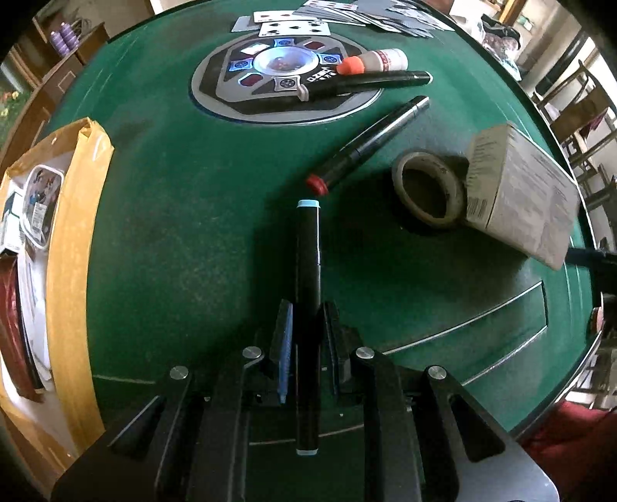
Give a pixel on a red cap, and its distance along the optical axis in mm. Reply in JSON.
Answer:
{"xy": [362, 148], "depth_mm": 160}

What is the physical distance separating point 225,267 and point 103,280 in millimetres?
124

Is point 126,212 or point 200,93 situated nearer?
point 126,212

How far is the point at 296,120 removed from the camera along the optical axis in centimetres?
18.8

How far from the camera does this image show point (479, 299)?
15.6cm

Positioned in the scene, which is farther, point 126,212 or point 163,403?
point 126,212

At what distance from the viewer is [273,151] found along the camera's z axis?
0.591 feet

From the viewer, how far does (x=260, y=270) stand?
15.8 cm

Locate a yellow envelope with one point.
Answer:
[73, 251]

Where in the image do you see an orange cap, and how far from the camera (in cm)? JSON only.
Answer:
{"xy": [350, 65], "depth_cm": 18.8}

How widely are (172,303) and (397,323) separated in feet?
0.527

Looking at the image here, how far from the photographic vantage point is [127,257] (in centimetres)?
15.7

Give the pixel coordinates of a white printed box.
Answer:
(520, 192)

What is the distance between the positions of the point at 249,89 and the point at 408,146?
0.167 m

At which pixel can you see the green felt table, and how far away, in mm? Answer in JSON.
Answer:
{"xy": [173, 231], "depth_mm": 163}

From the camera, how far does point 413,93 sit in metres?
0.206

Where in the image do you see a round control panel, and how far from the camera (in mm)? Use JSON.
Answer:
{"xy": [285, 80], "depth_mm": 201}

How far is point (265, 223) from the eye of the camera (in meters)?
0.166

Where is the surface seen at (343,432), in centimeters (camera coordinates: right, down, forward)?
(2.5, 12.5, 13.1)

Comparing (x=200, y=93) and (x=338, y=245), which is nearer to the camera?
(x=338, y=245)

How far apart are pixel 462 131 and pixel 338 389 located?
273 mm

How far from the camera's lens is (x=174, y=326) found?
14.8cm

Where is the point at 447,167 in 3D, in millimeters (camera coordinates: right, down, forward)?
(116, -70, 162)
